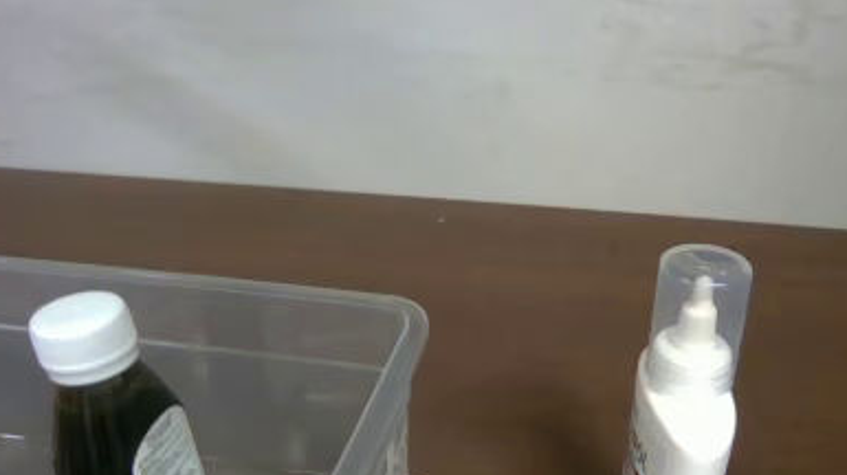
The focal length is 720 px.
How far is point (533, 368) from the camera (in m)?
0.420
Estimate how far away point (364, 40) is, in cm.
57.9
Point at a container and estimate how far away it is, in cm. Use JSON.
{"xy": [287, 359], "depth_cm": 30.3}
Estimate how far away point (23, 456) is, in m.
0.335
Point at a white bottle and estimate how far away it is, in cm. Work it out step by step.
Position in the image: (683, 412)
Edges: (630, 439), (730, 454)
Apparent size = sqrt((730 - 630)**2 + (454 - 439)**2) = 101 px
Real size ~ 3.5 cm
Depth = focal length * real size / apparent size = 720 * 3.5 / 101 = 25.0 cm
